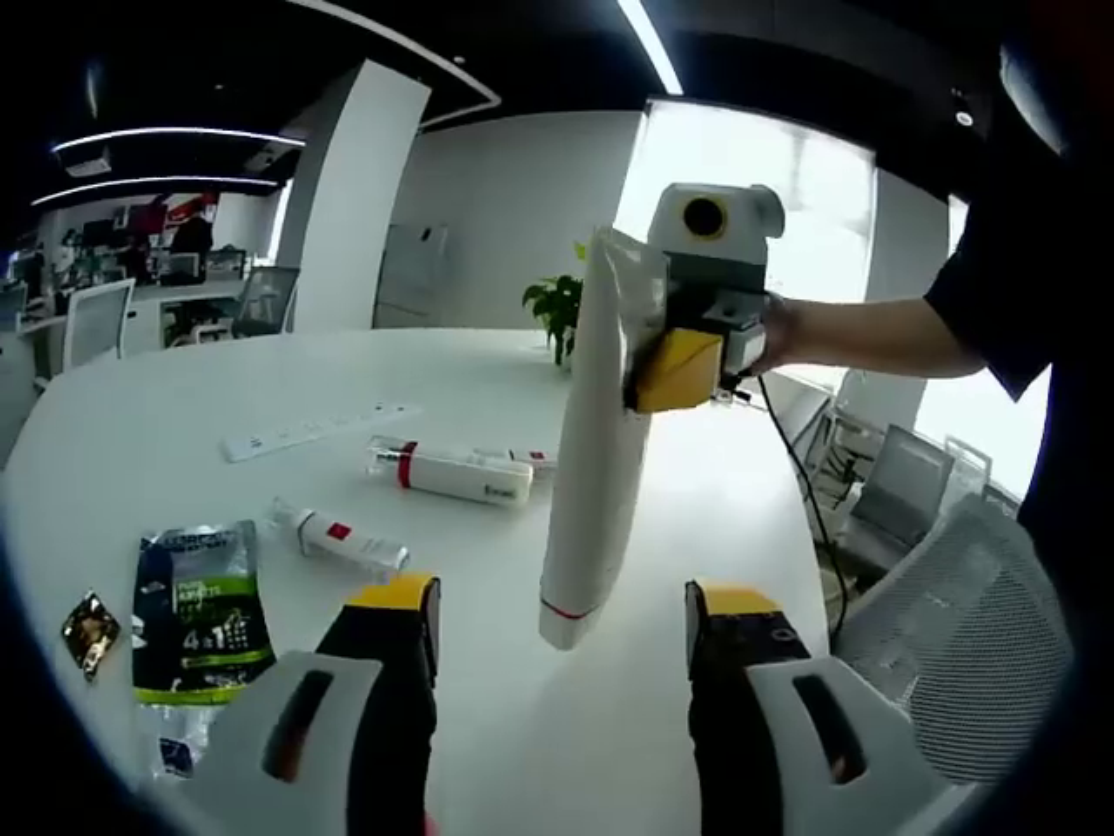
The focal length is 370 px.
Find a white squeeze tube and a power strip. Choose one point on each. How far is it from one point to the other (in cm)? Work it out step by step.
White squeeze tube: pixel (465, 474), depth ≈ 33.1 cm
Power strip: pixel (256, 444), depth ≈ 30.4 cm
Offset across the image ≈ 25.4 cm
Depth offset = 33.1 − 30.4 = 2.7 cm
Total distance = √(offset across the image² + depth offset²) = √(25.4² + 2.7²) = 25.5 cm
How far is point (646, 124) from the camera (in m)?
2.064
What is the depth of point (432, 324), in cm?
314.4
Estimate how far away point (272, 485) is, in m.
0.260
